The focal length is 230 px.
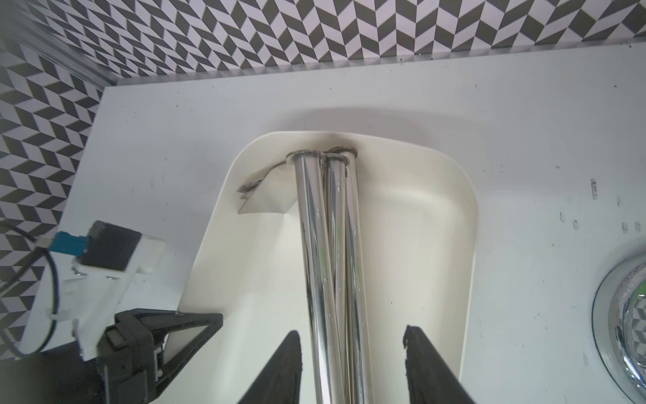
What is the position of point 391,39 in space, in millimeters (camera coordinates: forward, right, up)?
(313, 83, 216)

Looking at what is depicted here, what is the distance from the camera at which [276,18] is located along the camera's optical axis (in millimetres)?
310

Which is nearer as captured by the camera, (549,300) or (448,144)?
(549,300)

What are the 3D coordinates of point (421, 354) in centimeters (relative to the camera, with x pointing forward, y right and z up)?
(7.5, 3.0, -4.5)

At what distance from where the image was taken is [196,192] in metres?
0.35

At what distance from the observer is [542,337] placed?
0.23 meters

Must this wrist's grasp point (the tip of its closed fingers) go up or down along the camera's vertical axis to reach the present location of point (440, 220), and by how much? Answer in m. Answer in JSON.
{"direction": "up", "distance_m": 0.037}

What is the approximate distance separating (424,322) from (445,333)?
0.02 m

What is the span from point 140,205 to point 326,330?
373 millimetres

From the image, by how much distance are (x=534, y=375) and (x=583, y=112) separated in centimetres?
27.9

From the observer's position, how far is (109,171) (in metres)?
0.41

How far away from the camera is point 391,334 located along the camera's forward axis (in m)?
0.25

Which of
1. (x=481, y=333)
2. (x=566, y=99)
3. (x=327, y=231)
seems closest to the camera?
(x=327, y=231)

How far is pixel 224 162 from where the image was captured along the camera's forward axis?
1.164 ft

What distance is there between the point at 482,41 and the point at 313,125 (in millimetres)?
243

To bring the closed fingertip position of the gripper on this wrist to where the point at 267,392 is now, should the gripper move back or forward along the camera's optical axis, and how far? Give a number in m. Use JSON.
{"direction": "back", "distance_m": 0.034}

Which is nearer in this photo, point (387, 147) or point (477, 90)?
point (387, 147)

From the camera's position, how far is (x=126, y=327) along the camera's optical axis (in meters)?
0.20

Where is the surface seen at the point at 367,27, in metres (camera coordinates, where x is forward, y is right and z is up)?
(0.302, 0.049, 0.225)

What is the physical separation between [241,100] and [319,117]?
145mm

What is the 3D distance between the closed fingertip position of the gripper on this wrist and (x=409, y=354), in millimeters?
27

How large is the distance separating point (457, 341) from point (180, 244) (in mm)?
369

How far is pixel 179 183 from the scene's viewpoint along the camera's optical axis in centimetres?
36.4

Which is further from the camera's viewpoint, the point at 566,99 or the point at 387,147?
the point at 566,99

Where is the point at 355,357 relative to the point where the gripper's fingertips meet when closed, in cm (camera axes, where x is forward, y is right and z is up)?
(10.1, 1.6, -7.0)

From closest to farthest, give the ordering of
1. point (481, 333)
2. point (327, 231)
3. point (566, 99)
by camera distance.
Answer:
1. point (327, 231)
2. point (481, 333)
3. point (566, 99)

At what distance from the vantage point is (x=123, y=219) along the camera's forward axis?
37.2 cm
